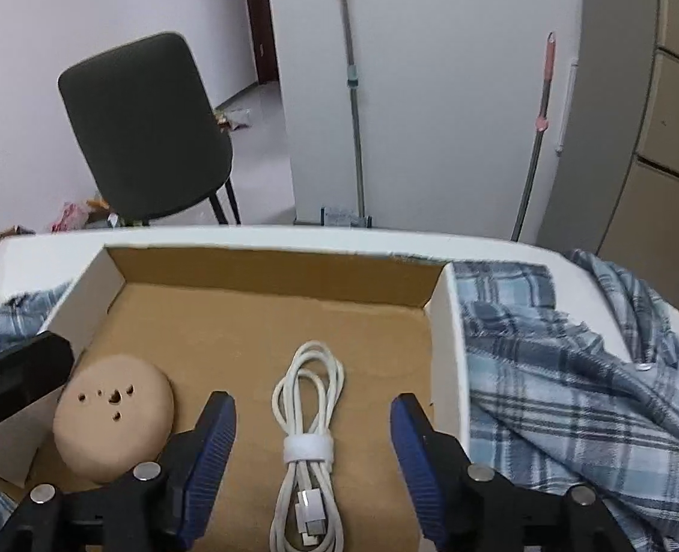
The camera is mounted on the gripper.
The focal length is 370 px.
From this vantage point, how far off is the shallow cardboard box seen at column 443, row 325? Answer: about 190 mm
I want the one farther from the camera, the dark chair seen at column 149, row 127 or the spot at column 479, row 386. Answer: the dark chair seen at column 149, row 127
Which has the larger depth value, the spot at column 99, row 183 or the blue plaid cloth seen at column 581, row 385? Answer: the spot at column 99, row 183
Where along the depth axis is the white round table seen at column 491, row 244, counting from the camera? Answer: about 301 mm
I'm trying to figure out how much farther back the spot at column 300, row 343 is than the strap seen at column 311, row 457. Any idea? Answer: about 66 mm
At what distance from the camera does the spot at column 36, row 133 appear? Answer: about 1260 mm
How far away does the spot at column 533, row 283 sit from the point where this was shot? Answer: about 256 mm
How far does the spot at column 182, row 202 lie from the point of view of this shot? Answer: about 1013 mm
